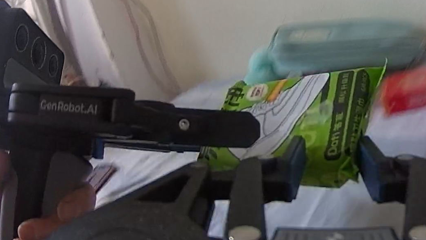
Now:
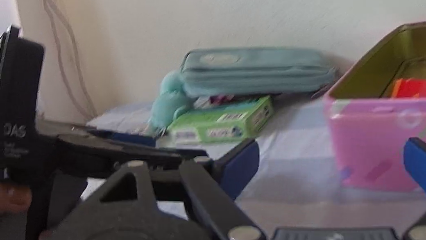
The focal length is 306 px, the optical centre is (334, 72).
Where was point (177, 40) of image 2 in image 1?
[262, 16]
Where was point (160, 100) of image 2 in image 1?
[250, 77]
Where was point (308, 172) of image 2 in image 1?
[407, 151]
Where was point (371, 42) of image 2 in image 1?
out of view
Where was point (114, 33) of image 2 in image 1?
[195, 13]
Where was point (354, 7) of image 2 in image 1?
out of view
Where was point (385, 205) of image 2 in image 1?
out of view
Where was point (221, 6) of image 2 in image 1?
out of view
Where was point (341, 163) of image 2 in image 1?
out of view
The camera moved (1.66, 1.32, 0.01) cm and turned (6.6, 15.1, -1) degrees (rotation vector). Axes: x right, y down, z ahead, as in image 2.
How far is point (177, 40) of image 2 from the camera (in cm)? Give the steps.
Same point in image 1: (262, 16)
Lens distortion: too large to triangulate
Depth ≈ 55.2 cm
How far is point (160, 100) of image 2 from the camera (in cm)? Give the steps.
Same point in image 1: (250, 77)
Lens distortion: too large to triangulate
Depth ≈ 40.1 cm
